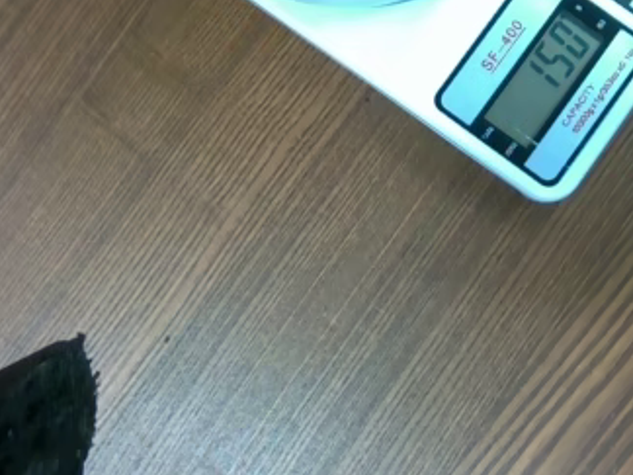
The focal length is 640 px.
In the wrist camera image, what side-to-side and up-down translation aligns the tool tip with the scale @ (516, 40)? 1.7 in to the right and 0.2 in up should do it.
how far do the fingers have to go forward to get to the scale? 6.4 in in the pointing direction.
